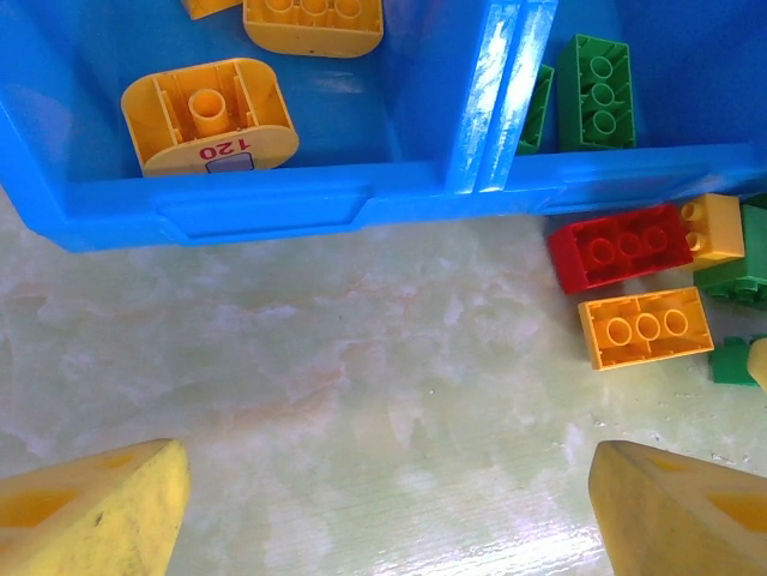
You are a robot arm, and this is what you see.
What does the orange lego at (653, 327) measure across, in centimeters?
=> about 3.1 cm
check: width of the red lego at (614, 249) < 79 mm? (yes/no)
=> yes
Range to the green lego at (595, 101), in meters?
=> about 0.239 m
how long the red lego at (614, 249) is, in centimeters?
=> about 6.9 cm
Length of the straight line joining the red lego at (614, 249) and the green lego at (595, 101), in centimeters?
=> about 7.7 cm
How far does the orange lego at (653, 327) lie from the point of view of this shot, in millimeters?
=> about 225 mm
